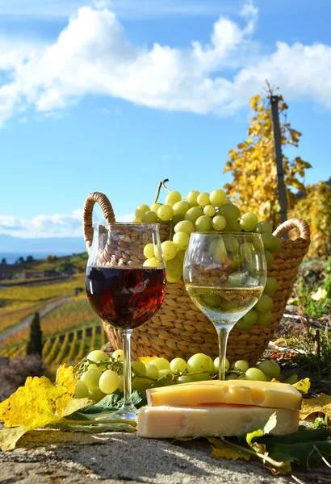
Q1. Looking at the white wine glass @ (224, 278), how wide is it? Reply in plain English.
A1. The breadth of the white wine glass @ (224, 278) is about 89mm.

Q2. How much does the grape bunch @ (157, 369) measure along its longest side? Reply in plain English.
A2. Physically, the grape bunch @ (157, 369) is about 231mm in length.

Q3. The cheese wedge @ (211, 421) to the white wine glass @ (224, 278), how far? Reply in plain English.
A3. Between the cheese wedge @ (211, 421) and the white wine glass @ (224, 278), the distance is 178mm.

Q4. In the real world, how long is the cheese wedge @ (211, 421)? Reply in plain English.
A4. In real life, the cheese wedge @ (211, 421) is about 152mm long.

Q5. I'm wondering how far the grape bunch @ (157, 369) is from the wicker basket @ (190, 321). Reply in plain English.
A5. As the crow flies, the wicker basket @ (190, 321) to the grape bunch @ (157, 369) is 165mm.

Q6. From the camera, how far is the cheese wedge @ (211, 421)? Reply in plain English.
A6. The cheese wedge @ (211, 421) appears at a camera distance of 758mm.

